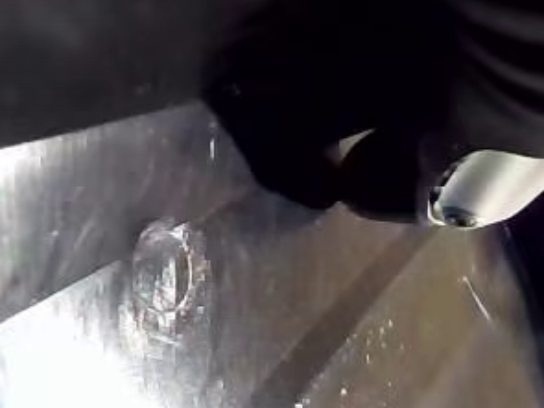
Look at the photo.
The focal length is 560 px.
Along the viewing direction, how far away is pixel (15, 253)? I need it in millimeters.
Around 59 mm.
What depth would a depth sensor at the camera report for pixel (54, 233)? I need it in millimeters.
Around 63 mm.
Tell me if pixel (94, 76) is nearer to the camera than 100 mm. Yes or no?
Yes.
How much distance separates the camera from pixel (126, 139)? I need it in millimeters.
Around 73 mm.
